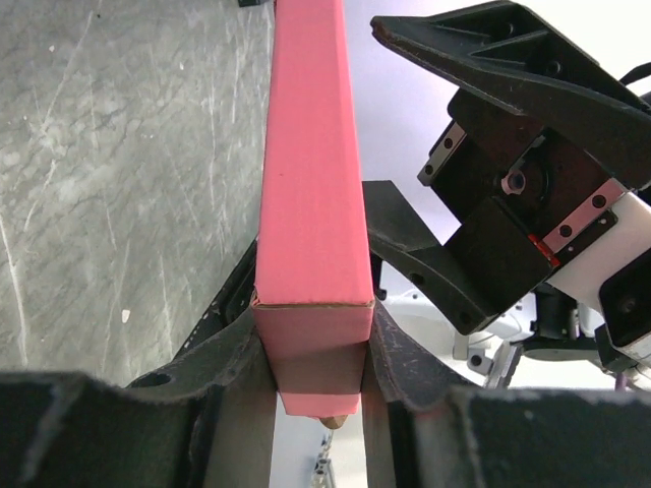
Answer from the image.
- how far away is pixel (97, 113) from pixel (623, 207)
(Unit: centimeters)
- Around 31.5 centimeters, point to point.
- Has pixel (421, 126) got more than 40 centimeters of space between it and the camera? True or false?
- true
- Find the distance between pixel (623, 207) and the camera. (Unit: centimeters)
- Roughly 18.9 centimeters.
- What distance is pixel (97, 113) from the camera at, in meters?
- Roughly 0.300 meters from the viewpoint.
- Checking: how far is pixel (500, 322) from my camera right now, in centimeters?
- Looks like 48.9 centimeters.
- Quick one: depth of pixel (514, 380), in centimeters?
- Estimated at 79.7 centimeters.
